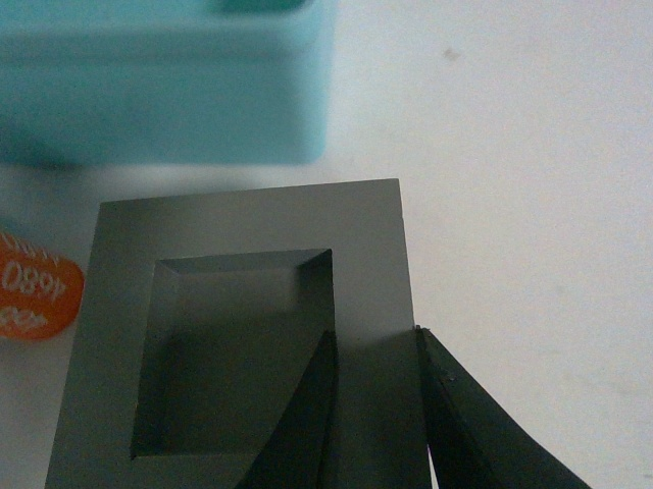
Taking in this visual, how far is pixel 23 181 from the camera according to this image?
0.25 meters

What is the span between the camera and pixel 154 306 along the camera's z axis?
10.6 centimetres

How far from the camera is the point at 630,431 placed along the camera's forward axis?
0.584 ft

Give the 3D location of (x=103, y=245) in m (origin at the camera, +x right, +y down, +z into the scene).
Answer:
(-0.062, -0.001, 0.112)

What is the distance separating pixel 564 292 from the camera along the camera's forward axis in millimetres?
201

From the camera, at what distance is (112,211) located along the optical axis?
11.5 cm

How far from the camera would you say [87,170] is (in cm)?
24.9

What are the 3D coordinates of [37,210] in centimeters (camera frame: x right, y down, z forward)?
(-17.5, -2.4, 24.3)

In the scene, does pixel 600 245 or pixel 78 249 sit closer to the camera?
pixel 600 245

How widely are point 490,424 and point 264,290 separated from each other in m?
0.07

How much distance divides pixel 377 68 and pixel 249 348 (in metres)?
0.21

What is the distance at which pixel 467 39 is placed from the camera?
0.857ft

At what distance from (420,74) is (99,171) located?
0.682 ft

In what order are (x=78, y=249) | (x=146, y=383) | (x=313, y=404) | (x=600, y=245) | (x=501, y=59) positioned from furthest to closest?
(x=501, y=59)
(x=78, y=249)
(x=600, y=245)
(x=146, y=383)
(x=313, y=404)

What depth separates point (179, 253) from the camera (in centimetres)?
10.8

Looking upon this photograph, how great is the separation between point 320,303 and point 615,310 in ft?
0.55

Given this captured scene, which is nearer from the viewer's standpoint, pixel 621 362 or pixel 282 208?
pixel 282 208

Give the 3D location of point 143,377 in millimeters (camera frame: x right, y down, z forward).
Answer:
(-45, 32, 99)

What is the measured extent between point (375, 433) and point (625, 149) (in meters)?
0.23

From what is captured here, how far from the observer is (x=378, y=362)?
9.2cm

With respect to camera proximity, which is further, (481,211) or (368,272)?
(481,211)

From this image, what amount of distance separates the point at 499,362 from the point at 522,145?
124mm

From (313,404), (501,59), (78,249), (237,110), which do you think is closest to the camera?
(313,404)
